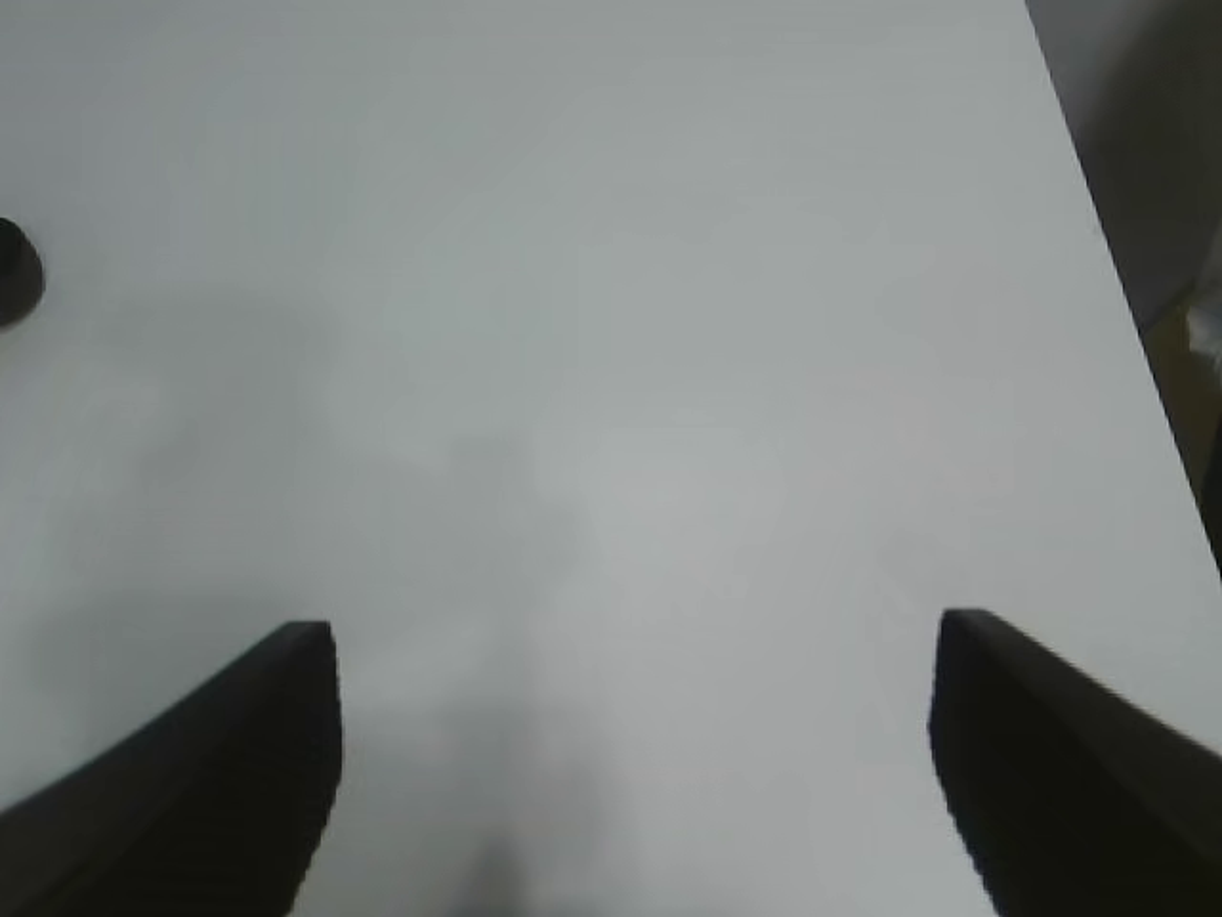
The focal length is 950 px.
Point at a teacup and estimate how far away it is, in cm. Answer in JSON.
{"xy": [10, 268], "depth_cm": 39.4}
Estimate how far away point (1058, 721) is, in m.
0.089
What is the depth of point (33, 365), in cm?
40.8
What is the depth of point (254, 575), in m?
0.369
